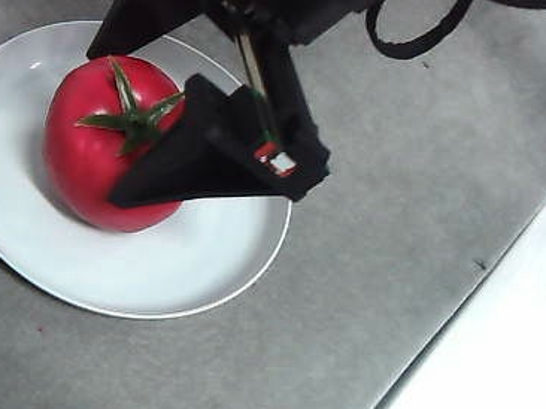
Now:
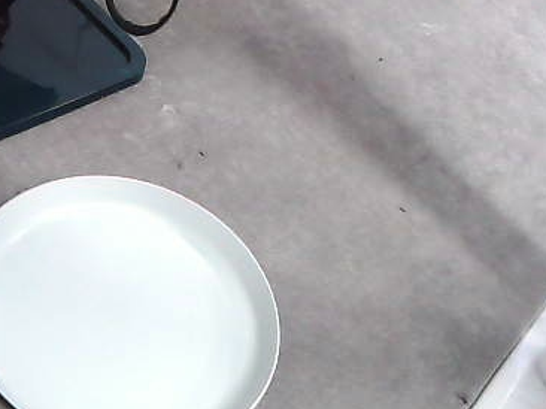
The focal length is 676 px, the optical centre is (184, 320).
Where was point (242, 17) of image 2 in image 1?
out of view
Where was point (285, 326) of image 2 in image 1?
hidden
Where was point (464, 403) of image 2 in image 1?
[482, 270]
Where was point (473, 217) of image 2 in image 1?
[501, 74]
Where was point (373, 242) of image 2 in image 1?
[393, 100]
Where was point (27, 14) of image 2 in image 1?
out of view
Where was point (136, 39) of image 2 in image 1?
out of view
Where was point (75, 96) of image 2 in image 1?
out of view
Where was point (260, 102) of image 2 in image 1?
out of view
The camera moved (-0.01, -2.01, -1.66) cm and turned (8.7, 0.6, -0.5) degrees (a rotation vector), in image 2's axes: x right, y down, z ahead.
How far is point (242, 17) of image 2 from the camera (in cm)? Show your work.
Same point in image 1: out of view, so can't triangulate
Estimated depth: about 61.1 cm
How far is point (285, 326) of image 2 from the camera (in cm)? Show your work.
Same point in image 1: hidden, so can't triangulate
Estimated depth: about 44.2 cm
